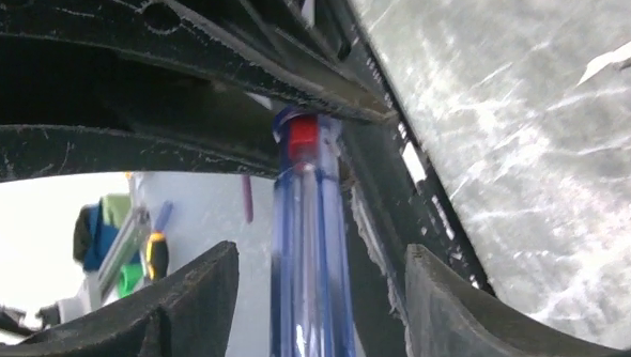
[request] At what distance from the camera does the spot at (564, 58) appear? Answer in a sentence.
[reply] From the look of it, the spot at (564, 58) is 245 mm from the camera.
[request] What is the range offset of the spot at (381, 315) behind the spot at (260, 154)? Answer in a sentence.
[reply] The distance from the camera to the spot at (381, 315) exceeds that to the spot at (260, 154) by 176 mm.
[request] Depth reading at the spot at (188, 72)? Answer in a sentence.
[reply] The distance between the lens and the spot at (188, 72) is 138 mm.
[request] Measure the spot at (564, 58) to the spot at (260, 154), straight line. Answer in a sentence.
[reply] The spot at (260, 154) lies at a distance from the spot at (564, 58) of about 184 mm.
